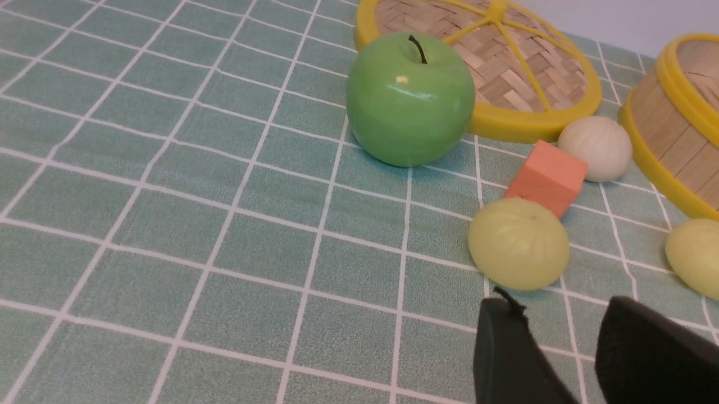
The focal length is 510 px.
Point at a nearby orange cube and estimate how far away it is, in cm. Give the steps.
Position in the image: (547, 177)
Edge pixels: (521, 167), (576, 196)
Span in pixels = √((576 − 521)² + (196 − 167)²) = 62 px
Real span ≈ 3.6 cm
Depth = focal length × real span / span in pixels = 510 × 3.6 / 62 = 29.6 cm
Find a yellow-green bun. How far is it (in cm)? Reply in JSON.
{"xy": [517, 244], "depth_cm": 26.1}
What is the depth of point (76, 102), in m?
0.297
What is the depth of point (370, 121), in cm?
29.5
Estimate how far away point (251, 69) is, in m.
0.363
